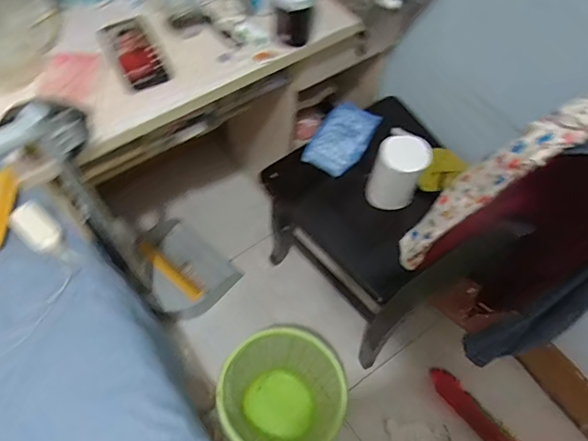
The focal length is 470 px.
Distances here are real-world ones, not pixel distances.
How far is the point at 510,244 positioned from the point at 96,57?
2.364 feet

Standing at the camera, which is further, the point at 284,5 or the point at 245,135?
the point at 245,135

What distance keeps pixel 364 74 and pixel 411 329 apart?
2.255 ft

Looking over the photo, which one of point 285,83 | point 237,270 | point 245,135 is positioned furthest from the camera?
point 245,135

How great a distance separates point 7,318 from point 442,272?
2.656ft

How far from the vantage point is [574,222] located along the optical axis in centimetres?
58.3

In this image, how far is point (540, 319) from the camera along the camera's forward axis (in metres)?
0.823

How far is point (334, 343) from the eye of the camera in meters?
1.361

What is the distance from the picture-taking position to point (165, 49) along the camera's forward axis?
0.821m

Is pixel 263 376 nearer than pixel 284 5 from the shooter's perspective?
No

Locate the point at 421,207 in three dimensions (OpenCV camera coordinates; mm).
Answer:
(286, -28, 1076)

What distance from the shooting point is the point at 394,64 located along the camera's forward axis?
4.637 feet

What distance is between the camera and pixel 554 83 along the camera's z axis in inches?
41.68

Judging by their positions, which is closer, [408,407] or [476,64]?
[476,64]

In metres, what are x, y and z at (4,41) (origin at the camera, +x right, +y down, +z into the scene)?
(-0.476, -0.294, 0.771)

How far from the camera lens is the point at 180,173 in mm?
1773

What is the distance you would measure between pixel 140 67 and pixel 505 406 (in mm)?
1399

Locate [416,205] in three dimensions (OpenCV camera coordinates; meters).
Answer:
(0.273, -0.032, 1.068)

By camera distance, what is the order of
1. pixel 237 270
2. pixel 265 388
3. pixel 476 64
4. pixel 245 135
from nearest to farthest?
1. pixel 476 64
2. pixel 265 388
3. pixel 237 270
4. pixel 245 135

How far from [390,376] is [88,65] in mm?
1102

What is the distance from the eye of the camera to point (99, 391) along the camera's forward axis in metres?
0.821

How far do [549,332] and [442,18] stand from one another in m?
0.747

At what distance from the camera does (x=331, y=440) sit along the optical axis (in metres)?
0.992
